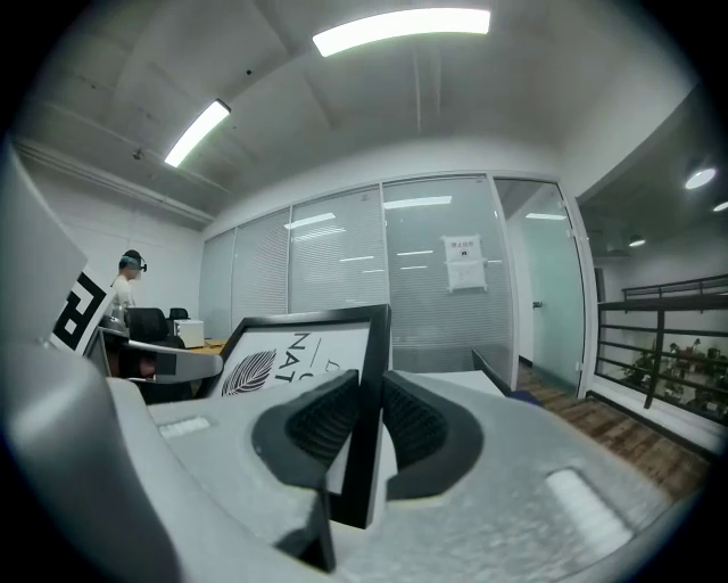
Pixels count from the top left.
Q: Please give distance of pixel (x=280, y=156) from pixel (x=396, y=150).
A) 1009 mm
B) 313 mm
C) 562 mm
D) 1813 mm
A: D) 1813 mm
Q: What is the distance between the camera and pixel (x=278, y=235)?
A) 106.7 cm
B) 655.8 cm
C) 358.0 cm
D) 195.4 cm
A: D) 195.4 cm
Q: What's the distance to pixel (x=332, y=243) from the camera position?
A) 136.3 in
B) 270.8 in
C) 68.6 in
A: C) 68.6 in
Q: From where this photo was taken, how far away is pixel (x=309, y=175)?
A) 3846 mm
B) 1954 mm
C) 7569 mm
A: B) 1954 mm
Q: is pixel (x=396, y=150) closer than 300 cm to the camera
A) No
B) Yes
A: B) Yes
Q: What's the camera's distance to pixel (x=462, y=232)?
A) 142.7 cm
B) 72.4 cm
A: A) 142.7 cm
